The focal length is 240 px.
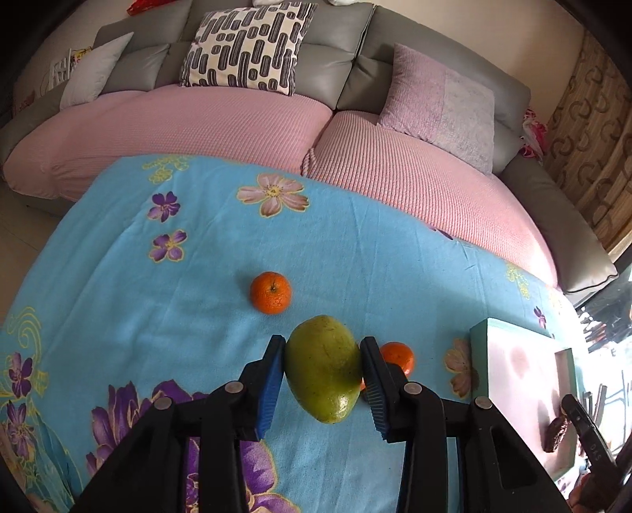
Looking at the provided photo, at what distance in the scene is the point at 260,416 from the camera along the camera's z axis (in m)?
0.07

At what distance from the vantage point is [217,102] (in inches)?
17.25

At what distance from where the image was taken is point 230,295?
20.5 centimetres

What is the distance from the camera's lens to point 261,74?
1.626 ft

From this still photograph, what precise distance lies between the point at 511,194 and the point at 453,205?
0.50m

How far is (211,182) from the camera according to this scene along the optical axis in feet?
0.89

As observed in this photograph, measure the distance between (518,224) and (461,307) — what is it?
422mm

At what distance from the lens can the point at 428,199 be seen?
39.6cm

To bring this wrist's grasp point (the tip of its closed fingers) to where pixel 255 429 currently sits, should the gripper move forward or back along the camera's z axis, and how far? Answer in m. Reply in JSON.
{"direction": "back", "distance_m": 0.068}

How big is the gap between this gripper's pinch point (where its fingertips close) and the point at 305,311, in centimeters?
8.8

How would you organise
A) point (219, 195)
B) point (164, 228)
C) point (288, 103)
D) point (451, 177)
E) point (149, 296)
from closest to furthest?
1. point (149, 296)
2. point (164, 228)
3. point (219, 195)
4. point (451, 177)
5. point (288, 103)

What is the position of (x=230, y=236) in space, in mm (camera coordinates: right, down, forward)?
(-94, -44, 237)

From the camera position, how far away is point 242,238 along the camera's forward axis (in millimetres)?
240

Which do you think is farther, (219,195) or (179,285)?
(219,195)

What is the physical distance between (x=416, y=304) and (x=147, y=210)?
12.88 inches

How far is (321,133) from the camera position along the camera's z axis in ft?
1.82

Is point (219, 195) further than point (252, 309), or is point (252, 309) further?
point (219, 195)

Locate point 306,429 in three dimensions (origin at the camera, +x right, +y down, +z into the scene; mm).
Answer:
(-11, 114, 159)

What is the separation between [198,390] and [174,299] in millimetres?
82

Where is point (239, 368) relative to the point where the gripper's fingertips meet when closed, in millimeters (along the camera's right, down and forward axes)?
(-63, 36, 42)

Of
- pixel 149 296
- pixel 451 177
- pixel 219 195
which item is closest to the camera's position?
pixel 149 296

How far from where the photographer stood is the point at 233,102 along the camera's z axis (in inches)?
17.79

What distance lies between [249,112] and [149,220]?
14.92 inches

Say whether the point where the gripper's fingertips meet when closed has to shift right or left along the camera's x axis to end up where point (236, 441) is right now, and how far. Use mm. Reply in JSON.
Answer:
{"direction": "left", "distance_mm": 23}

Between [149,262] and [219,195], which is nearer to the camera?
[149,262]

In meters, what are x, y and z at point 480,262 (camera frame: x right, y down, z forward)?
(0.258, -0.026, 0.329)

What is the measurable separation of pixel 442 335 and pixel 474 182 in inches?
19.23
